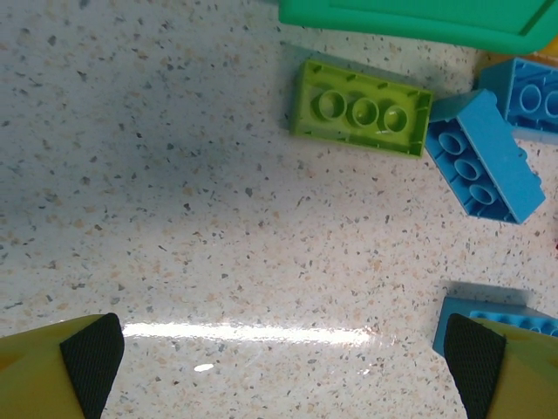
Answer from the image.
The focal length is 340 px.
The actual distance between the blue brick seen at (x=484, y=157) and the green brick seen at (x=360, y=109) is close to 6 centimeters.
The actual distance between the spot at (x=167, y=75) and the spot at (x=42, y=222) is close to 8 centimeters.
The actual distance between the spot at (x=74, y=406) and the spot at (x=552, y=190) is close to 25 centimeters.
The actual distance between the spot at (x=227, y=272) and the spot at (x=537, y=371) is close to 12 centimeters.
